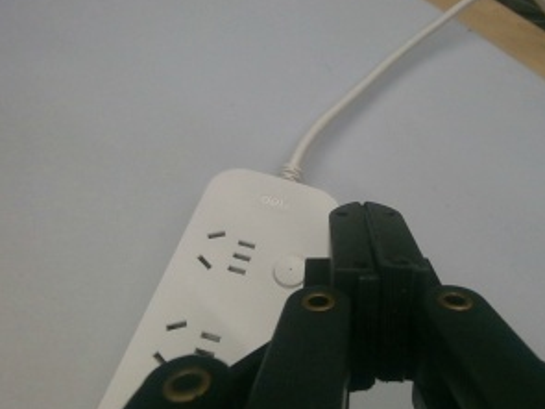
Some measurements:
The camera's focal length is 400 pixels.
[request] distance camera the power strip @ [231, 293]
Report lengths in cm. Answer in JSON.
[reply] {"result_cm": 17.2}
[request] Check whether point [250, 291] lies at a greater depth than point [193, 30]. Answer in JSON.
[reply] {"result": false}
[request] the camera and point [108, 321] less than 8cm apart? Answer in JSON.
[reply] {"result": false}
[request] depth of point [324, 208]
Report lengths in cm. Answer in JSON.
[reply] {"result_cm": 19.6}
